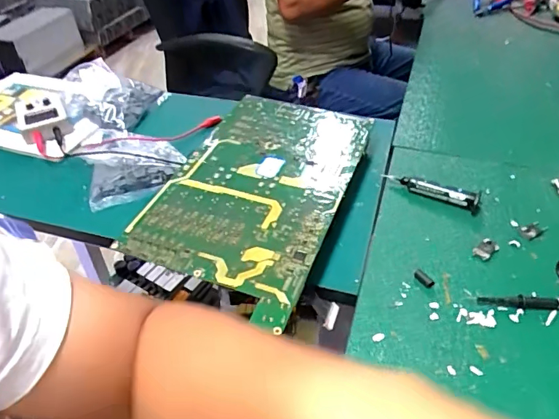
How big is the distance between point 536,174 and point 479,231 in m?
0.152

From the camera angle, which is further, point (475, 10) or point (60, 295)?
point (475, 10)

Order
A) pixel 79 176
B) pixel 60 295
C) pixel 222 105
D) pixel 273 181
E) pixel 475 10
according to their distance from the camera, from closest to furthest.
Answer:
pixel 60 295 → pixel 273 181 → pixel 79 176 → pixel 222 105 → pixel 475 10

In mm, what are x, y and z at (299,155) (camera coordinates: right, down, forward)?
(25, -68, 576)

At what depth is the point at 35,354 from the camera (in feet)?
0.788

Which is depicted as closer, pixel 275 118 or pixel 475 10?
pixel 275 118

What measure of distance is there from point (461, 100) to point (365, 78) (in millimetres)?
594

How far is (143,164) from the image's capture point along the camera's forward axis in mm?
574

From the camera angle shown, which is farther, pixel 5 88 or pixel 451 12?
pixel 451 12

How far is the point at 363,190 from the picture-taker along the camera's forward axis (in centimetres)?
57.8

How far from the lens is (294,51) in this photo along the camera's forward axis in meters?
1.305

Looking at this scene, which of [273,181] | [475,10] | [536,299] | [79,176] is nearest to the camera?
[536,299]

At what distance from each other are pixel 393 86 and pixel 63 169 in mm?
970

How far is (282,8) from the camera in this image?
1137 millimetres

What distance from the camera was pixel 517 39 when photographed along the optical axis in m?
0.915

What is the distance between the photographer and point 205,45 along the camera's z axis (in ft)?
4.042

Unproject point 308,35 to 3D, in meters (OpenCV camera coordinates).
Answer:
(0.076, -0.464, 1.222)

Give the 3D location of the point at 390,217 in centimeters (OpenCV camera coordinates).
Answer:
(12.6, 1.0, 53.1)

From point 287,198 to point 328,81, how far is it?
35.11 inches

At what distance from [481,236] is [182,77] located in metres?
1.118

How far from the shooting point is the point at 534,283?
46.2 cm

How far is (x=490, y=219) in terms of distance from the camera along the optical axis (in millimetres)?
527

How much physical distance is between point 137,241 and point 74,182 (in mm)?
199
